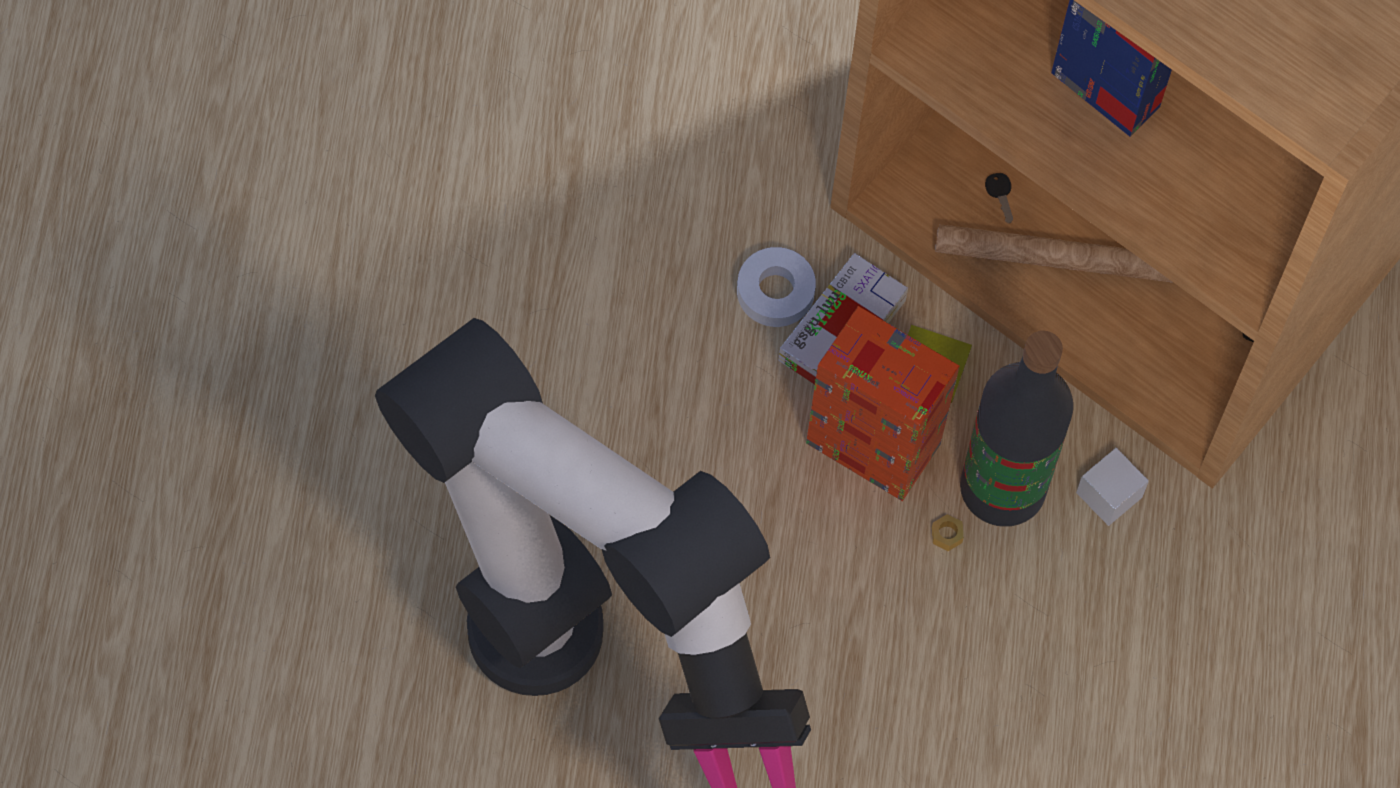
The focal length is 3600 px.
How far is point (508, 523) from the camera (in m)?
2.843
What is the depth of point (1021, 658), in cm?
307.4
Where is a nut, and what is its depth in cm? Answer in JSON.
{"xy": [951, 524], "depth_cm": 311.2}
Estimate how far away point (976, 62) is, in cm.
294.3
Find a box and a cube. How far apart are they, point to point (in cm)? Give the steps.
Box: pixel (1109, 70), depth ≈ 286.3 cm
Cube: pixel (1112, 486), depth ≈ 309.4 cm
Offset in the image plane ≈ 33.8 cm
Depth offset = 309.4 - 286.3 = 23.1 cm
Distance = sqrt(offset in the image plane^2 + depth offset^2) = sqrt(33.8^2 + 23.1^2) = 40.9 cm
